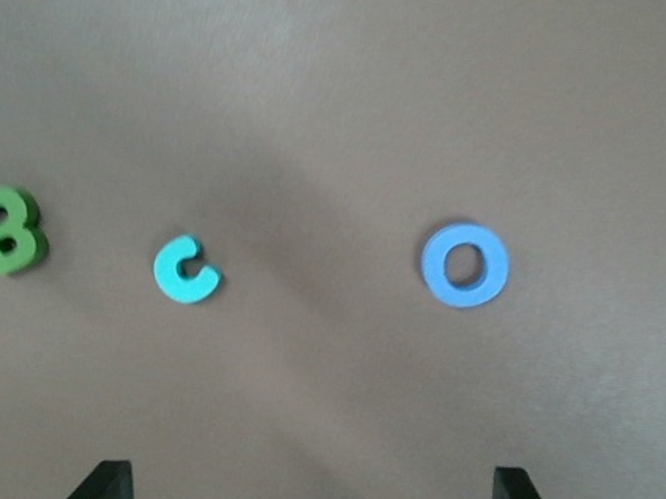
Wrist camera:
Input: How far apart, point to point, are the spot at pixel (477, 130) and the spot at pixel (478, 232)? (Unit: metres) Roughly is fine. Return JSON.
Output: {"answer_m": 0.04}
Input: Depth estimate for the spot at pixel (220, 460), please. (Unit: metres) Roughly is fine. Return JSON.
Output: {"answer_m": 0.26}
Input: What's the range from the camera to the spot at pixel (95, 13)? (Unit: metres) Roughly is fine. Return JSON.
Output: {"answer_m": 0.23}
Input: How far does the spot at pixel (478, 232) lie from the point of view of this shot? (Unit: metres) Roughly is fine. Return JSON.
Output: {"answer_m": 0.23}
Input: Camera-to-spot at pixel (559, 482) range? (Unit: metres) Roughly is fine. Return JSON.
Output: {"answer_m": 0.25}
